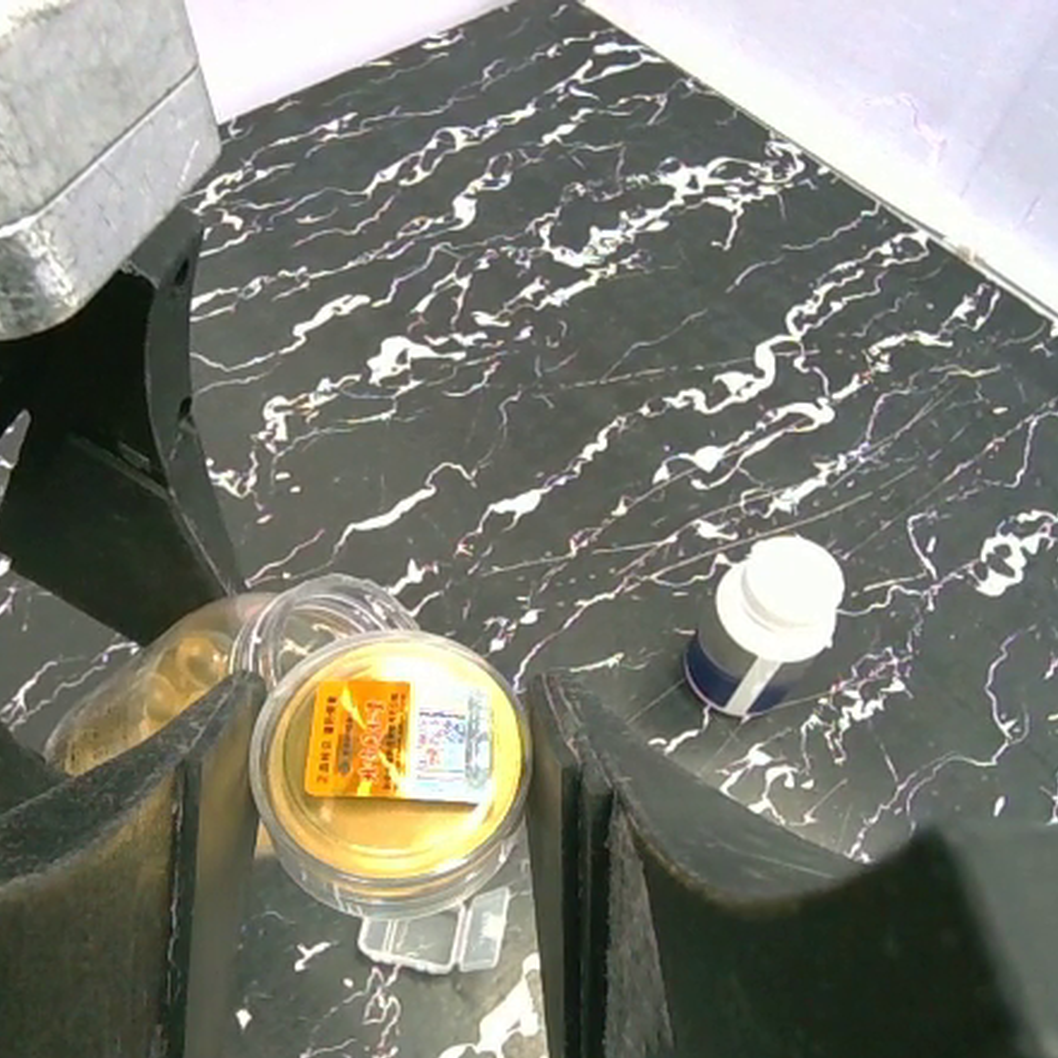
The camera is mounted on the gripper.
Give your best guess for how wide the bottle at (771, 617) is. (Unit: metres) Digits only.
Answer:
0.049
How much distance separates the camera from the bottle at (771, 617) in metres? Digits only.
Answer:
0.375
